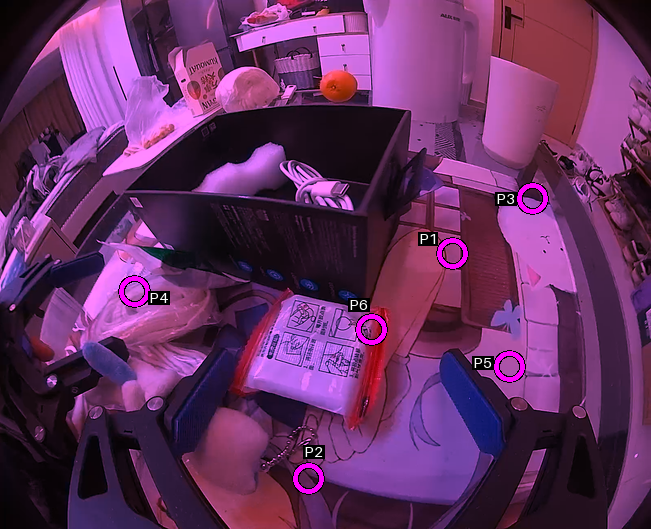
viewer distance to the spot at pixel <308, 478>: 9.4 cm.
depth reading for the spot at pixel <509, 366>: 11.4 cm.
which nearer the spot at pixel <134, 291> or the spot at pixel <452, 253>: The spot at pixel <134, 291>.
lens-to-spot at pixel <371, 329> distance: 11.7 cm.
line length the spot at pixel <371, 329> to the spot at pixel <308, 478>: 8.3 cm.
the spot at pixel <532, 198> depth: 19.0 cm.
